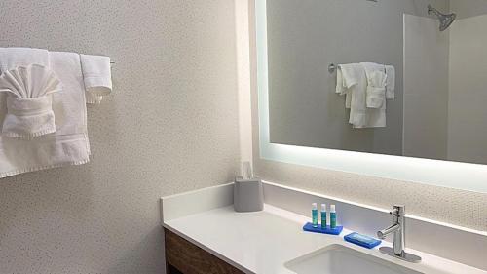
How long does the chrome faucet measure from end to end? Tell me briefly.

0.5 feet.

